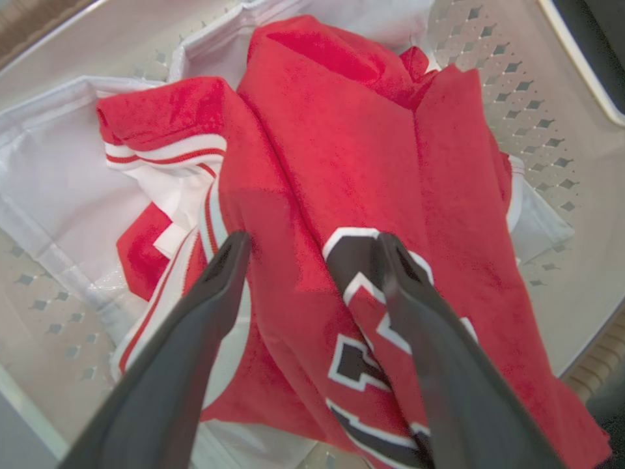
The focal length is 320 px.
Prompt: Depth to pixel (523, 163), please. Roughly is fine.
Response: It's roughly 0.20 m from the lens.

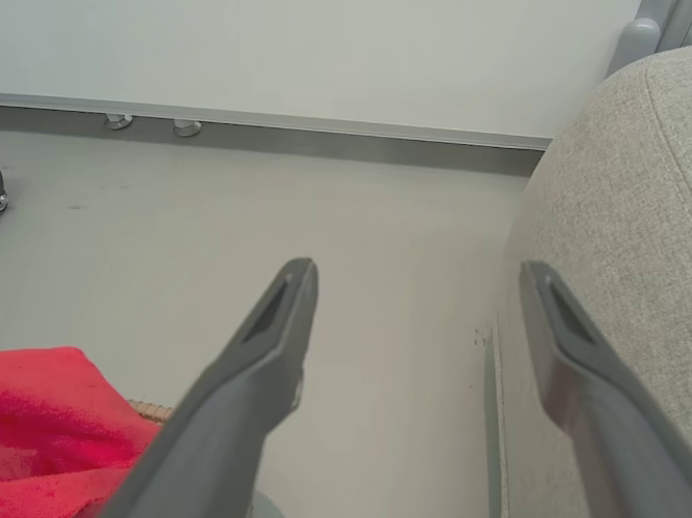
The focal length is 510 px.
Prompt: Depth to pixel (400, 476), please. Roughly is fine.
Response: It's roughly 0.45 m from the lens.

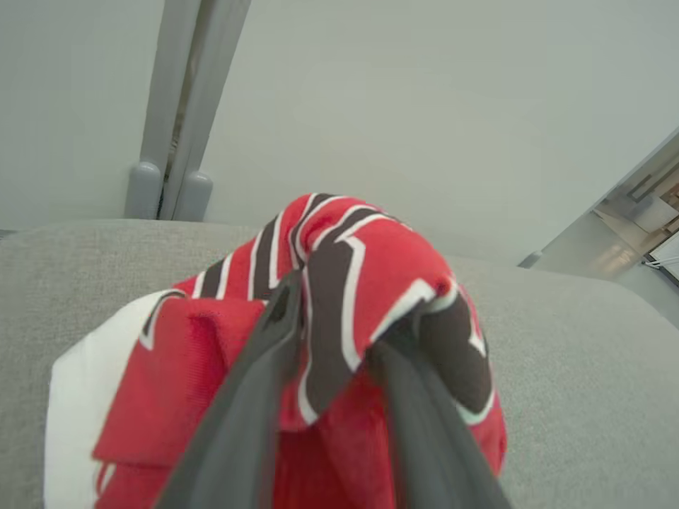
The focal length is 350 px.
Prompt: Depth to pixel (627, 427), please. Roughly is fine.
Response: It's roughly 0.30 m from the lens.

